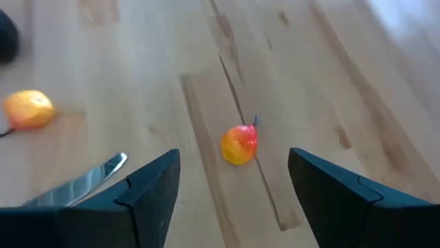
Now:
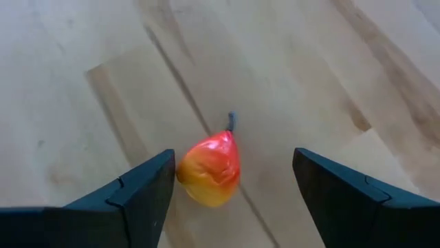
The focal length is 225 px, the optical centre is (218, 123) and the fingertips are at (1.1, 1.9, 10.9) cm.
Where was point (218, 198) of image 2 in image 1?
[241, 158]
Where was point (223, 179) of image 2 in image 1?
[246, 146]
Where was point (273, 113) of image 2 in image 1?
[285, 123]
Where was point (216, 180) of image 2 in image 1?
[243, 146]
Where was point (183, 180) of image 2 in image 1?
[224, 146]
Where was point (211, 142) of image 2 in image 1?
[243, 126]
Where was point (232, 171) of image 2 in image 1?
[252, 144]
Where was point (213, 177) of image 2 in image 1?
[241, 144]
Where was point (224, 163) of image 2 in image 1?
[248, 139]
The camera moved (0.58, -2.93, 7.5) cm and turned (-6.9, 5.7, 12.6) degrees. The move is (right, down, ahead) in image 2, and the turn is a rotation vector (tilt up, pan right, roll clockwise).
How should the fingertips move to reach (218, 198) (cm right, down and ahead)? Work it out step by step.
In image 1: (241, 158)
Lens distortion: small
With the camera's turn undone = (241, 158) rotated by (6.9, -5.7, -12.6) degrees = (223, 127)
Shift in y = 127 - 198 = -71 px
Pixels from centre = 127 - 123 = 4 px
Depth = (focal length * move down - pixels from centre * move ahead) / shift = (225 * (-2.93) - 4 * 7.5) / (-71) = (-659.25 - 30) / (-71) = -689.25 / (-71) = 9.7 cm
Right of the camera = (x - centre x) * depth / focal length = (218 - 218) * 9.7 / 225 = 0.0 cm
Down from the camera = (y - centre y) * depth / focal length = (198 - 123) * 9.7 / 225 = 3.2 cm
From the fingertips = (right, down, depth) - fingertips = (0.0, 3.2, 9.7) - (1.1, 1.9, 10.9) = (-1.1, 1.3, -1.2) cm
If I closed now, would that point be between the fingertips? yes
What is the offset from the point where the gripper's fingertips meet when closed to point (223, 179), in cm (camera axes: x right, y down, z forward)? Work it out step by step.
In image 1: (246, 146)
Lens distortion: small
With the camera's turn undone = (246, 146) rotated by (6.9, -5.7, -12.6) degrees = (225, 115)
Shift in y = 115 - 179 = -64 px
Pixels from centre = 115 - 123 = -8 px
Depth = (focal length * move down - pixels from centre * move ahead) / shift = (225 * (-2.93) - (-8) * 7.5) / (-64) = (-659.25 - (-60)) / (-64) = -599.25 / (-64) = 9.4 cm
Right of the camera = (x - centre x) * depth / focal length = (223 - 218) * 9.4 / 225 = 0.2 cm
Down from the camera = (y - centre y) * depth / focal length = (179 - 123) * 9.4 / 225 = 2.3 cm
From the fingertips = (right, down, depth) - fingertips = (0.2, 2.3, 9.4) - (1.1, 1.9, 10.9) = (-0.9, 0.4, -1.5) cm
If I closed now, would that point be between the fingertips? yes
